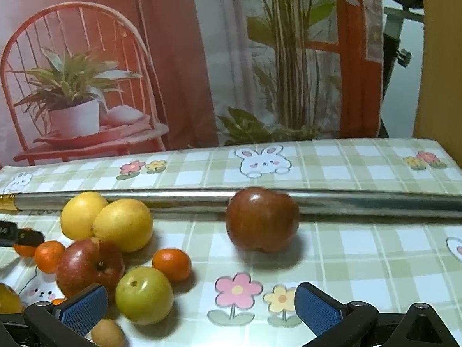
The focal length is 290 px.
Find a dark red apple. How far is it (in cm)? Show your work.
Location: (261, 217)
Opposite edges: (226, 216), (299, 222)
Apparent size = √((299 − 226)² + (222 − 216)²) = 73 px
Real size ≈ 6.5 cm
Depth = focal length × real size / apparent size = 290 × 6.5 / 73 = 25.8 cm
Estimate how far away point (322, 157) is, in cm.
38.3
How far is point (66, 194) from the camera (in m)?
0.369
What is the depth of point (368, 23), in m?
0.423
